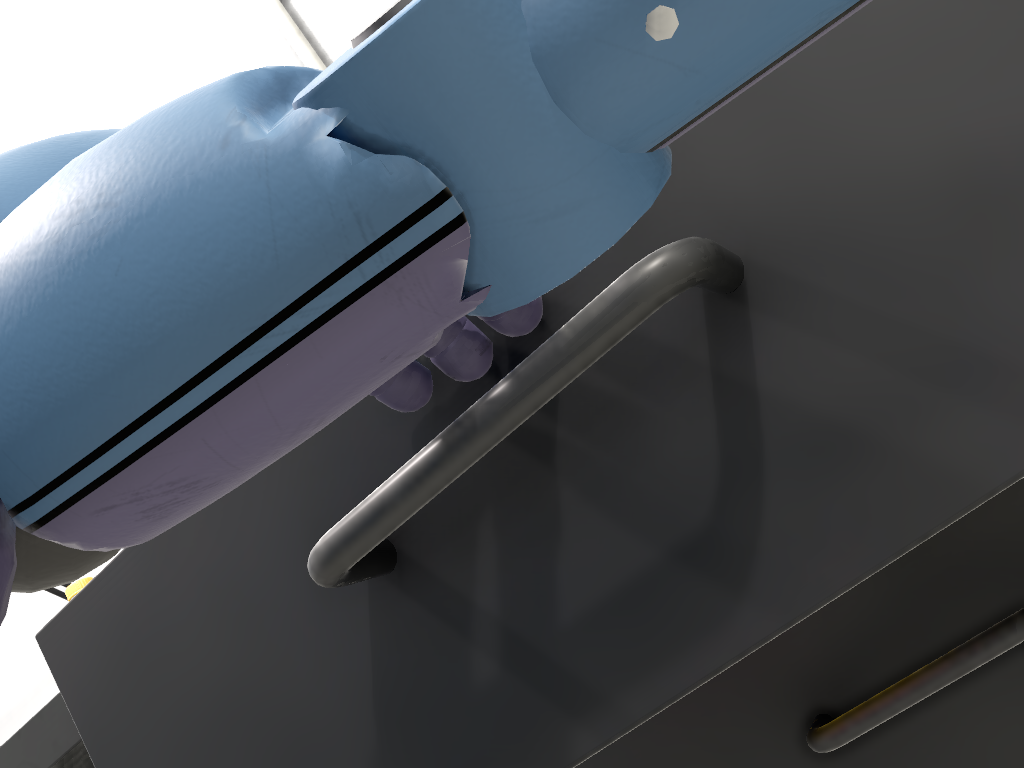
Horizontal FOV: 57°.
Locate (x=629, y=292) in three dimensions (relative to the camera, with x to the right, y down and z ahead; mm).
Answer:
(23, -18, 185)

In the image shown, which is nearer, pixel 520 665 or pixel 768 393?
pixel 768 393

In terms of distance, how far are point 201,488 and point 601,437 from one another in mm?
154

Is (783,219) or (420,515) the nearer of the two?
(783,219)

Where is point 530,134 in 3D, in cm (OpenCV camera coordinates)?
(0.1, -1.6, 6.2)

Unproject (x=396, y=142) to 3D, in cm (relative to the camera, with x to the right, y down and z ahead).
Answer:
(-0.8, -1.6, 6.2)

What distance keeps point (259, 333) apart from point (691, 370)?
0.521ft

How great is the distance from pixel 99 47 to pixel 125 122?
0.452 ft

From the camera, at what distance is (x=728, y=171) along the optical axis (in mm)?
211

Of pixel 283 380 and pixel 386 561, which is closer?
pixel 283 380

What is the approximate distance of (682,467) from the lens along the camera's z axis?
0.21 metres

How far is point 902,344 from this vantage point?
0.638 feet

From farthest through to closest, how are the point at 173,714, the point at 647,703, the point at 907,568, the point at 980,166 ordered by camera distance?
the point at 907,568 → the point at 173,714 → the point at 647,703 → the point at 980,166

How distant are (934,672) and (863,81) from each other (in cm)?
26.4

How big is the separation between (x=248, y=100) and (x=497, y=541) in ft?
0.58

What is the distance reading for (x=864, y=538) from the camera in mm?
197

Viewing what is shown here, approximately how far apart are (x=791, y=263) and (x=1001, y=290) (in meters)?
0.04

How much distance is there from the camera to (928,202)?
7.59 inches

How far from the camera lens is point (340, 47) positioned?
125.0 centimetres

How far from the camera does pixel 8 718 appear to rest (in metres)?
1.57

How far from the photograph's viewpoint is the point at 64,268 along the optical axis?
6.9cm

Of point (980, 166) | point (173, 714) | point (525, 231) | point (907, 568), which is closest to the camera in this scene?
point (525, 231)

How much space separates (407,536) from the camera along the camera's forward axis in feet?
0.81
